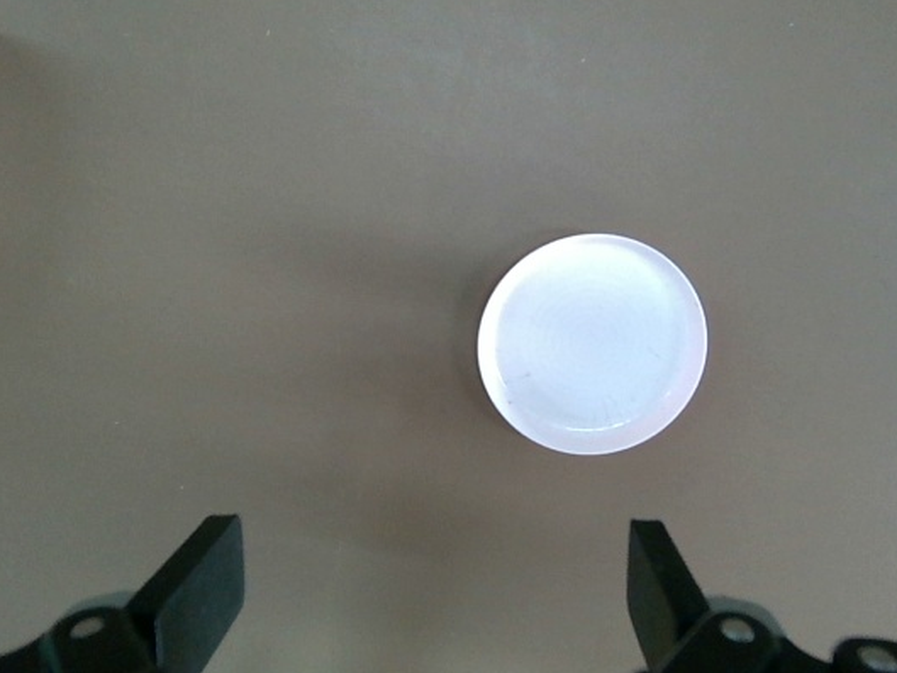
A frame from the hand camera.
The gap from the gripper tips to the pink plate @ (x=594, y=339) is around 38.9 cm.
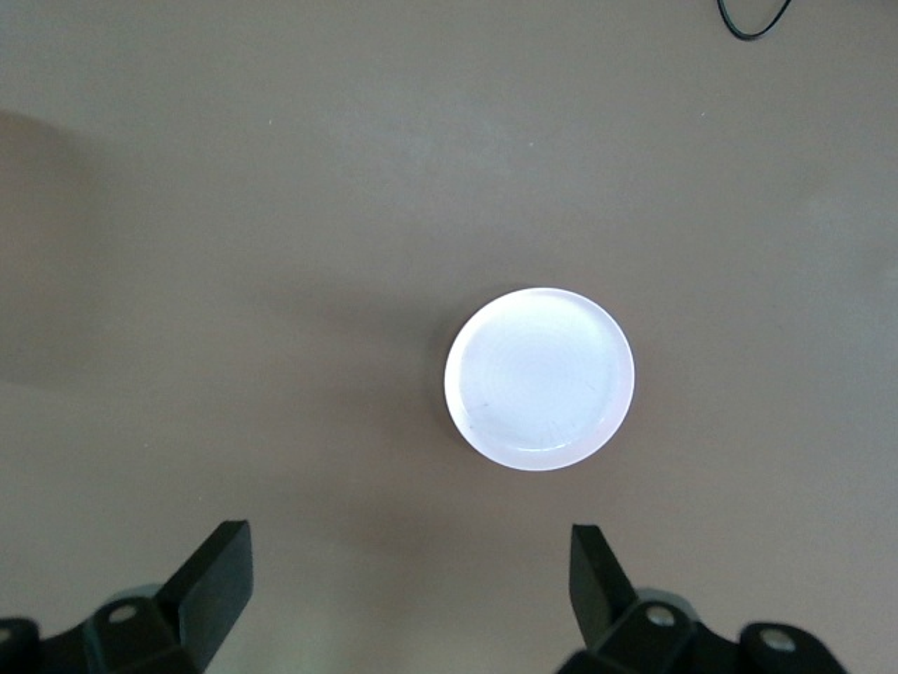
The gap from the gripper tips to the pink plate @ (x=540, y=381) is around 38.9 cm.
